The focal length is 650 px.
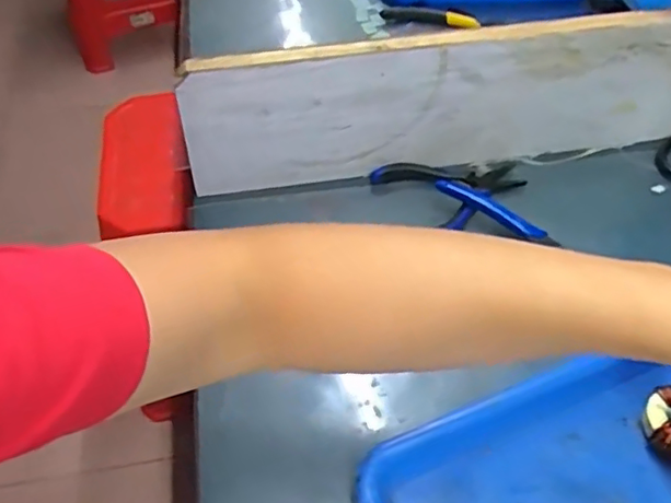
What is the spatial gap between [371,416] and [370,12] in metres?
0.461

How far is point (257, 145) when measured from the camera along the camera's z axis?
0.502m

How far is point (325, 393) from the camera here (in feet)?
1.393

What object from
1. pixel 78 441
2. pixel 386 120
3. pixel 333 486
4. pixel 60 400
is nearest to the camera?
pixel 60 400

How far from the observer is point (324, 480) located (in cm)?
39.8

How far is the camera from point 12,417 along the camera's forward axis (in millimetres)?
219

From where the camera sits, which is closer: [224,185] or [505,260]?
[505,260]

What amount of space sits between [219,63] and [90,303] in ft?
0.838

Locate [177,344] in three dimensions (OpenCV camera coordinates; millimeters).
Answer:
(-67, 40, 278)

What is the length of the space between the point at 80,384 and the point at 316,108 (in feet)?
1.003

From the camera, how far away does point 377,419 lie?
420mm

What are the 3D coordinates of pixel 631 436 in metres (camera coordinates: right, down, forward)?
(0.184, 0.115, 0.410)

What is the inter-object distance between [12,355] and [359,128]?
0.341 metres

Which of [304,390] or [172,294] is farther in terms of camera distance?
[304,390]

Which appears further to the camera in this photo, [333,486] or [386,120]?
[386,120]

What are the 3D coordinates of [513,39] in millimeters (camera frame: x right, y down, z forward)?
(131, -156, 470)

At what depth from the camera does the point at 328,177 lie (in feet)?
1.774

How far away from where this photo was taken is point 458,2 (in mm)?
692

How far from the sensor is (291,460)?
406mm

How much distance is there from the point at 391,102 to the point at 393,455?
10.05 inches

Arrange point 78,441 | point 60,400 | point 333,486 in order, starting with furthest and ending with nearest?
point 78,441 → point 333,486 → point 60,400

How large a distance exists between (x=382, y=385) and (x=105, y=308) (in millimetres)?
237

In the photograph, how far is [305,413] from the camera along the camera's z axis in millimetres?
420
